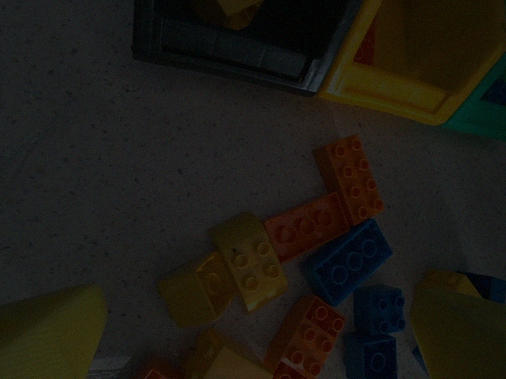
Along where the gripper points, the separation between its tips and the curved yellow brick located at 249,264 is 8.4 cm.
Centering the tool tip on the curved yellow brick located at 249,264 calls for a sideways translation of 0.5 cm left.
